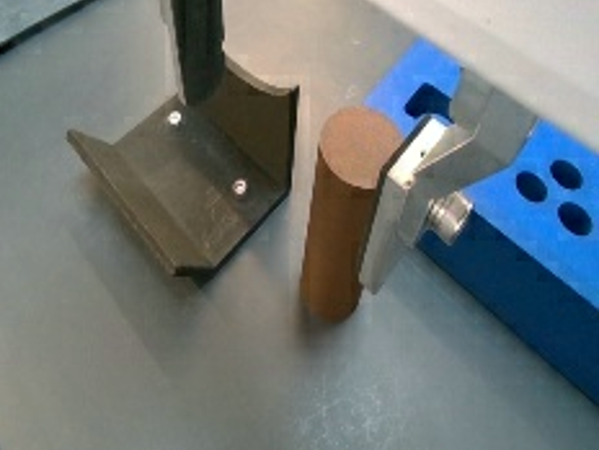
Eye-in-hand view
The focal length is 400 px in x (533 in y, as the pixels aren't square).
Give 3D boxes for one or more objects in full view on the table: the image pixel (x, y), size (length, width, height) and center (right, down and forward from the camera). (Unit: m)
1. brown cylinder: [355, 143], [0.037, 0.035, 0.100], [0.023, 0.005, 0.229] m
2. black metal bracket: [194, 182], [0.116, 0.104, 0.062], [-0.082, -0.035, 0.271] m

